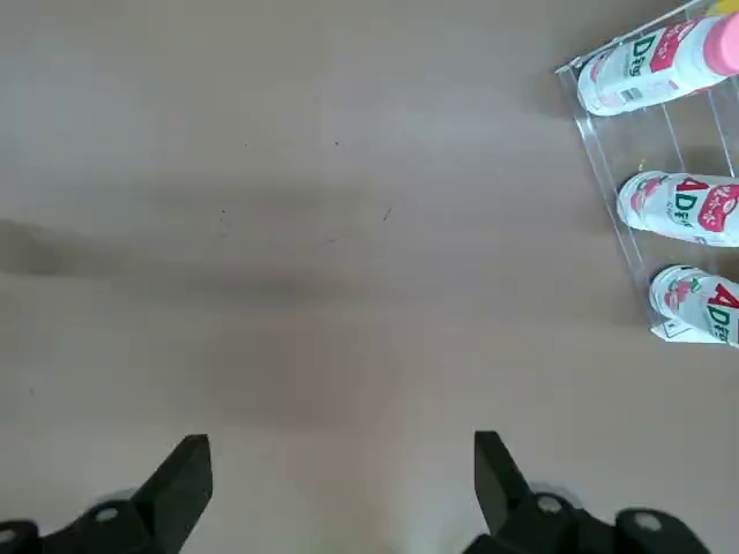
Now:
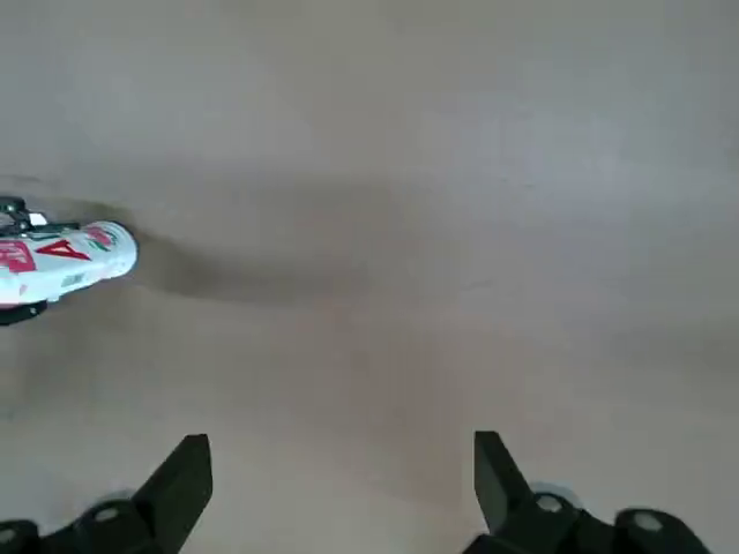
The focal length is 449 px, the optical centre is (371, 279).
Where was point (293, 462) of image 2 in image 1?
[172, 417]
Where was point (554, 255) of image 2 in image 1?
[367, 200]
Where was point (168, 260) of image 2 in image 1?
[20, 241]
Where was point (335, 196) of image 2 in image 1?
[167, 166]
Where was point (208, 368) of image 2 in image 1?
[77, 340]
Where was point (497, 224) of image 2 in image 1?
[313, 177]
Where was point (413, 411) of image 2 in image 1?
[271, 354]
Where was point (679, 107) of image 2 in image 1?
[447, 62]
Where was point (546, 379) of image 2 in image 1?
[380, 310]
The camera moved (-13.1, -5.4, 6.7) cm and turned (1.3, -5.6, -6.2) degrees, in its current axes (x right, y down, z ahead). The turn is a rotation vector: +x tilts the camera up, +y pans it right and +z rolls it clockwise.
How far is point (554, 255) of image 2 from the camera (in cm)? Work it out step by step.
In image 1: (367, 200)
Lens distortion: small
Corrected for the turn = (367, 200) rotated by (-1.3, 5.6, 6.2) degrees = (419, 213)
Shift in x = 419 − 554 = -135 px
Pixels from centre = 419 − 371 = 48 px
Depth = (focal length × move right − pixels from centre × move ahead) / shift = (449 × (-13.1) − 48 × 6.7) / (-135) = (-5881.9 − 321.6) / (-135) = -6203.5 / (-135) = 46.0 cm
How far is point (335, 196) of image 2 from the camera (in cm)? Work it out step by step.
In image 1: (167, 166)
Lens distortion: small
Corrected for the turn = (167, 166) rotated by (-1.3, 5.6, 6.2) degrees = (231, 163)
Shift in x = 231 − 335 = -104 px
Pixels from centre = 231 − 371 = -140 px
Depth = (focal length × move right − pixels from centre × move ahead) / shift = (449 × (-13.1) − (-140) × 6.7) / (-104) = (-5881.9 − (-938)) / (-104) = -4943.9 / (-104) = 47.5 cm
